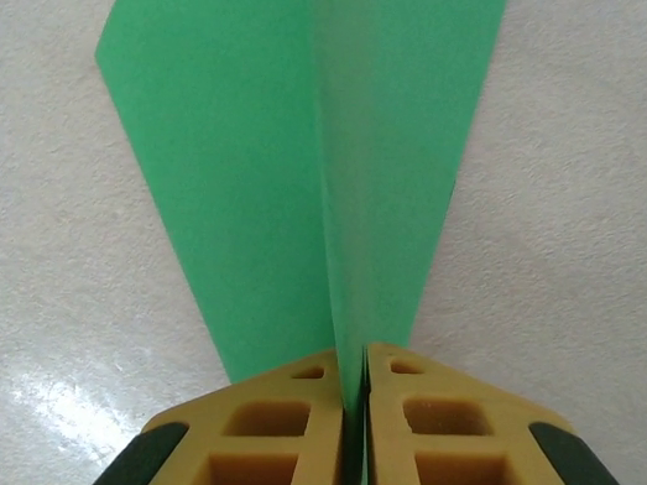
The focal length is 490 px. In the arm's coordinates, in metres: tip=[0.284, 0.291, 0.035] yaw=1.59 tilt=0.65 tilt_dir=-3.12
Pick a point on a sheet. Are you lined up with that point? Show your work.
Sheet: pixel (272, 121)
Spot straight below the gripper: (359, 351)
Offset right in the image ≈ -0.022 m
Offset up in the image ≈ 0.055 m
Image right, in the arm's axes = (cos(yaw), sin(yaw)) = (cos(1.59), sin(1.59)) = (-0.019, 1.000)
Image up, in the arm's axes = (-sin(yaw), cos(yaw)) = (-1.000, -0.019)
Move = offset right · image right + offset up · image up = -0.022 · (-0.019, 1.000) + 0.055 · (-1.000, -0.019) = (-0.055, -0.023) m
Target = tip + move = (0.284, 0.291) + (-0.055, -0.023) = (0.229, 0.268) m
Length of the move = √((-0.055)² + (-0.023)²) = 0.060 m
Lined up (within 0.02 m)? 0.060 ≥ 0.02, so no
